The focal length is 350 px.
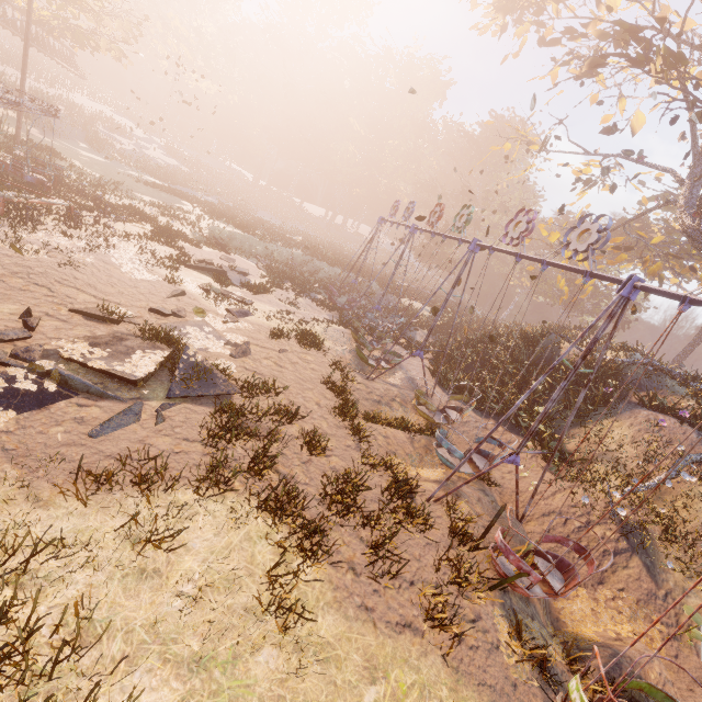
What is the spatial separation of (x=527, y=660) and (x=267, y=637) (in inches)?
158

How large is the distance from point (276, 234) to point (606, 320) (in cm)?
3243

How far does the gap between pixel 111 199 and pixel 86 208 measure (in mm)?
5531

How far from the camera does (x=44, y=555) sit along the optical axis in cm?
427

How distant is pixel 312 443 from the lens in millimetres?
8336

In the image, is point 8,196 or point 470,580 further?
point 8,196

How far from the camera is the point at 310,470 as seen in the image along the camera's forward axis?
7605 mm

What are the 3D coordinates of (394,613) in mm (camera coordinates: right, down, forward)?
(670, 4064, 5430)

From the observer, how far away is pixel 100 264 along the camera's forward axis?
485 inches

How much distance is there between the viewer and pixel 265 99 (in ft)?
217

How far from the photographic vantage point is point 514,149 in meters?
52.2

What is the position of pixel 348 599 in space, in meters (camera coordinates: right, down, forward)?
(-0.04, 3.77, 5.33)

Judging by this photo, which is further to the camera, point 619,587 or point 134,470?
point 619,587

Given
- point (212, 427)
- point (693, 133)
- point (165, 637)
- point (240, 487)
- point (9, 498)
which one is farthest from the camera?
point (693, 133)

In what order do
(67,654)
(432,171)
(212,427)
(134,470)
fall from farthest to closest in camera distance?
1. (432,171)
2. (212,427)
3. (134,470)
4. (67,654)

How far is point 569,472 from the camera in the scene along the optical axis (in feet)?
38.6

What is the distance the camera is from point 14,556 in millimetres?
4137

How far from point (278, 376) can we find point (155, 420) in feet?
13.7

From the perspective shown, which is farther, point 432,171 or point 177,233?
point 432,171

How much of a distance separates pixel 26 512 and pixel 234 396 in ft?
15.3

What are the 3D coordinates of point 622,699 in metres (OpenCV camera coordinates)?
(4.45, 5.71, 5.75)

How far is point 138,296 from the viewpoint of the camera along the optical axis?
39.2 feet

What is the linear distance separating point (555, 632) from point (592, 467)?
644cm
